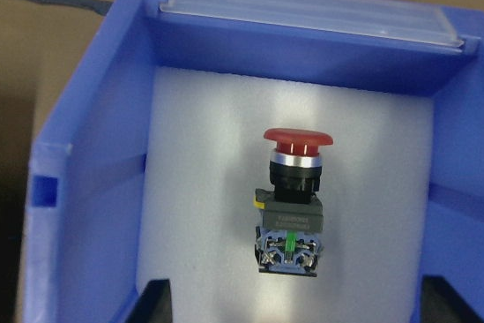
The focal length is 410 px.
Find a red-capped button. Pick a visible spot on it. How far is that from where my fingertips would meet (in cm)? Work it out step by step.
Where the fingertips would meet: at (293, 286), depth ≈ 16.0 cm
Red-capped button: at (294, 142), depth ≈ 21.9 cm
Ahead = object depth − fingertip depth = 21.9 − 16.0 = 5.9 cm
Right of the fingertips ≈ 0.4 cm
Down from the fingertips ≈ -5.6 cm
Total distance = √(ahead² + right² + down²) = √(5.9² + 0.4² + (-5.6)²) = 8.1 cm
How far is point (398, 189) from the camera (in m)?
0.26
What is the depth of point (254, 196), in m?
0.26
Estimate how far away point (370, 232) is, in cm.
26.1
